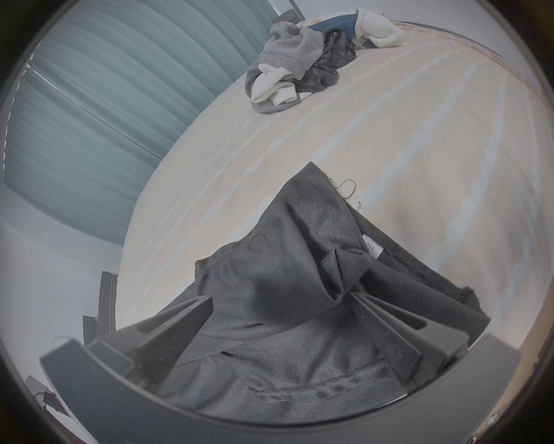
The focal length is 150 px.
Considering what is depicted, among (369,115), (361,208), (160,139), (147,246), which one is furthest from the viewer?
(160,139)

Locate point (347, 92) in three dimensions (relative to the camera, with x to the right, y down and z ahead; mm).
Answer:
(115, -210, 181)

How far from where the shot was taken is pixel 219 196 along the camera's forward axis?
0.242 m

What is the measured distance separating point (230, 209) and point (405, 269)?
0.213 m

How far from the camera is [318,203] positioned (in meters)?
0.131

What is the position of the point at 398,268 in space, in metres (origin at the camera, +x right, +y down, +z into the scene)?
(0.090, 0.034, 0.088)

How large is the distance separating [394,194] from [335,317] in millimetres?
113

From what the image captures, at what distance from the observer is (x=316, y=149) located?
17.1cm

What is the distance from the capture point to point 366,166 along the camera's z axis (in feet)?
0.429

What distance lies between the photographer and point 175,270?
252mm

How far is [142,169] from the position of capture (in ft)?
3.722

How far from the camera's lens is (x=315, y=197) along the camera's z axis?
0.440 ft

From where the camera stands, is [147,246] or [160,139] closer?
[147,246]

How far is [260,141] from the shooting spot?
0.240 metres

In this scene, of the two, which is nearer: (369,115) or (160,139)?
(369,115)

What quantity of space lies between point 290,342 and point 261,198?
0.517 feet

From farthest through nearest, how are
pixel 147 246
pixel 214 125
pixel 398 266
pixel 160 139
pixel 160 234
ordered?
pixel 160 139 > pixel 214 125 > pixel 147 246 > pixel 160 234 > pixel 398 266

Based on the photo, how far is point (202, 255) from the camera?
0.215 metres

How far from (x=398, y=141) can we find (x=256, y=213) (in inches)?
7.16

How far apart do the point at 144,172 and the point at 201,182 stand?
1505mm

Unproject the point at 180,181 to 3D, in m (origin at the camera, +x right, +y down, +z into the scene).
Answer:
(-0.309, -0.132, 0.422)

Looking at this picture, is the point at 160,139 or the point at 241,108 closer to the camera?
the point at 241,108

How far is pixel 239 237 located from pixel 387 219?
15.9 cm
